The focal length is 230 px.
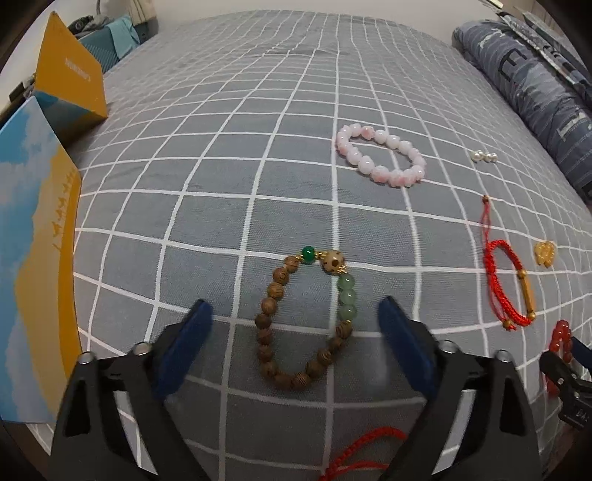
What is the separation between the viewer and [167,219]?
129 millimetres

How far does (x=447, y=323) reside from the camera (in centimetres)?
10.0

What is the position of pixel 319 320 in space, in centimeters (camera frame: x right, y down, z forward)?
(1.2, 3.6, 10.4)

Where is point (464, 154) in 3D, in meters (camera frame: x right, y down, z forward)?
(0.182, -0.095, 0.179)

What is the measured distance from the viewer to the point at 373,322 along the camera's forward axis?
4.04 inches

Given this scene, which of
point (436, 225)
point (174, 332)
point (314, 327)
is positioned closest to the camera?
point (174, 332)

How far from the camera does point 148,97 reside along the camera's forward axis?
25.1 cm

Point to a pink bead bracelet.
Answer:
(379, 172)

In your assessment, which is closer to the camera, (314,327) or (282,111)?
(314,327)

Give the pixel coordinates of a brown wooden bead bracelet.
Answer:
(264, 337)

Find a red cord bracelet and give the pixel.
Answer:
(494,281)

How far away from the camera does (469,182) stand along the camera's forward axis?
6.11 inches

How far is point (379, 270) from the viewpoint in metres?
0.115

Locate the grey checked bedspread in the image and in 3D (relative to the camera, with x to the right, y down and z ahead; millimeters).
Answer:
[296,111], at (2, -129, 196)

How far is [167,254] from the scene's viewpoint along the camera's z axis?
11.8cm

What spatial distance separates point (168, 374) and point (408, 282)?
12.0 cm

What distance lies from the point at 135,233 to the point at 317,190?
123 mm

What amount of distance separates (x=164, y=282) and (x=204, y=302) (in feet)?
0.116

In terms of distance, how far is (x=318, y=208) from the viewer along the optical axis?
133 mm

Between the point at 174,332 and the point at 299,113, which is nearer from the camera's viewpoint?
the point at 174,332

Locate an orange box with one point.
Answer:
(70, 81)

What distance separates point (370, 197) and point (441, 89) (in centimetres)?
42.0
